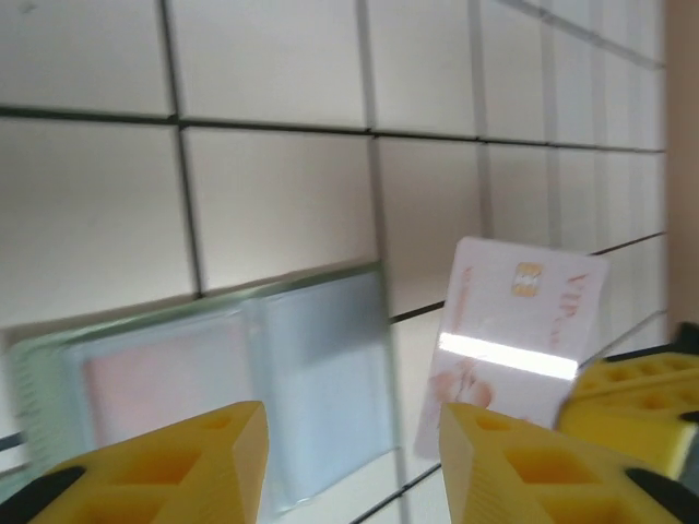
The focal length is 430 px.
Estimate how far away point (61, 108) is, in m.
0.14
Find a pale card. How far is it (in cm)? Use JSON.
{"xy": [513, 338], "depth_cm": 15.5}
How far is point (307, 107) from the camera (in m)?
0.20
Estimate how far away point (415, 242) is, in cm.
24.6
